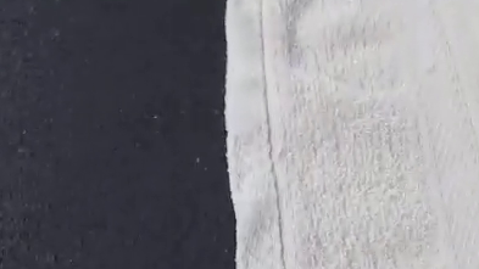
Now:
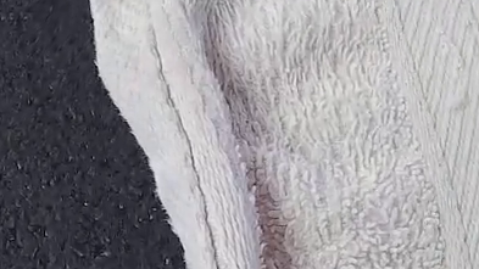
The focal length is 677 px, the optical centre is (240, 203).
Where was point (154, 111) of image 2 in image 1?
[262, 53]
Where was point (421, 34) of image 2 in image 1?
[408, 40]
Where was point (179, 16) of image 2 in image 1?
[278, 11]
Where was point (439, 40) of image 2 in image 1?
[418, 44]
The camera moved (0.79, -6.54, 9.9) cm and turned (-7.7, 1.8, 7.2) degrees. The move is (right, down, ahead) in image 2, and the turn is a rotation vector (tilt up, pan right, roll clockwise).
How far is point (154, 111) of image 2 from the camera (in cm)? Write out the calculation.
Match in image 1: (262, 53)
Lens distortion: small
Without the rotation = (262, 53) rotated by (7.7, -1.8, -7.2) degrees = (216, -46)
Disparity in y = -46 - 111 = -157 px
Pixels from centre = -46 - 203 = -249 px
Depth = (focal length · move down - pixels from centre · move ahead) / disparity = (677 · (-6.54) - (-249) · 9.9) / (-157) = (-4427.58 - (-2465.1)) / (-157) = -1962.48 / (-157) = 12.5 cm
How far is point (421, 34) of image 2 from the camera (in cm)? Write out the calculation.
Match in image 1: (408, 40)
Lens distortion: too large to triangulate
Estimated depth ≈ 13.4 cm
